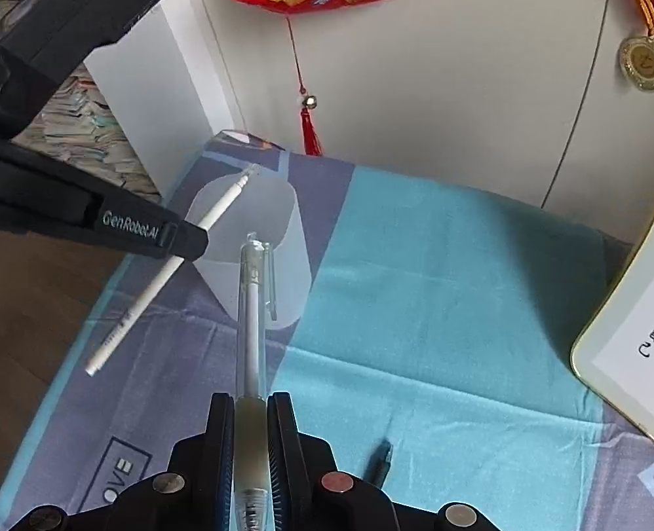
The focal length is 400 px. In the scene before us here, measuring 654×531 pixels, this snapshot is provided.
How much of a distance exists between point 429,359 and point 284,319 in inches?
4.27

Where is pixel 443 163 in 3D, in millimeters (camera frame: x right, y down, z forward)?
(183, -157, 593)

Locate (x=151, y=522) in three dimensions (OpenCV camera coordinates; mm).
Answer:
(-28, 44, 54)

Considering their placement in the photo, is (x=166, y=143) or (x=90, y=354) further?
(x=166, y=143)

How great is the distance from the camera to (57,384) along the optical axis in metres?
0.276

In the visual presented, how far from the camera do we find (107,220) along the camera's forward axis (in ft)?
0.328

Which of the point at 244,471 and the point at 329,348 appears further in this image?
the point at 329,348

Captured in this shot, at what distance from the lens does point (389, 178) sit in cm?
37.0

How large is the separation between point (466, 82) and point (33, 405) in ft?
3.749

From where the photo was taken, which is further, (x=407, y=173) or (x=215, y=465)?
(x=407, y=173)

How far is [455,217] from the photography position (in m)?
0.341

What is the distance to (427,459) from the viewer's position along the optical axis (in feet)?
0.782

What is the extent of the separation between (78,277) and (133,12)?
111.2 centimetres

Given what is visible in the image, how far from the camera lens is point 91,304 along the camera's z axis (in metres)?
0.938

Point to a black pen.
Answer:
(381, 459)

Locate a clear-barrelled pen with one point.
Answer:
(252, 332)

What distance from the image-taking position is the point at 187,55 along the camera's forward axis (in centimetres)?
51.6

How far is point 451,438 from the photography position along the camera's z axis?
0.244 m

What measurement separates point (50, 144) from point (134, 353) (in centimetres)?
111.0
